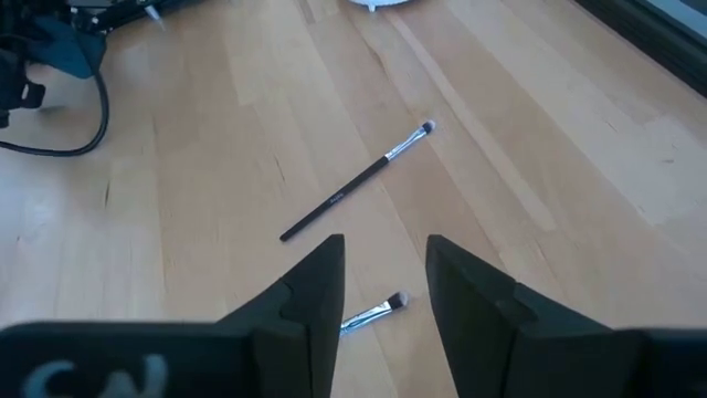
- Relative to the gripper, is the brush near (425, 128) on the left? Write 1 for yes and 0 for no.
= 0
- What's the forward offset of the brush near (425, 128) from the fingertips along the tool axis? Report lengths in cm. Round it. Just the number.
= 21
